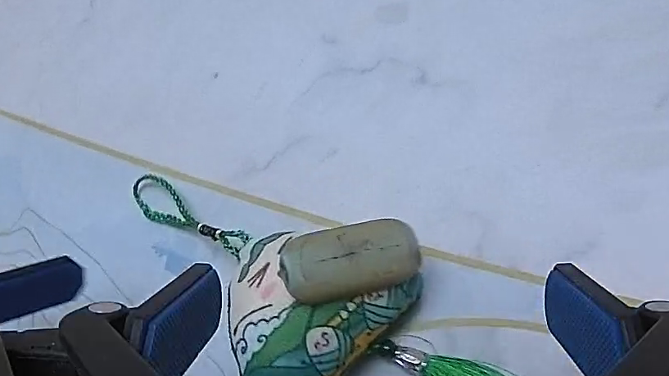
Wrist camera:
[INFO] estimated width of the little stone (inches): 1.0
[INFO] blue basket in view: No.
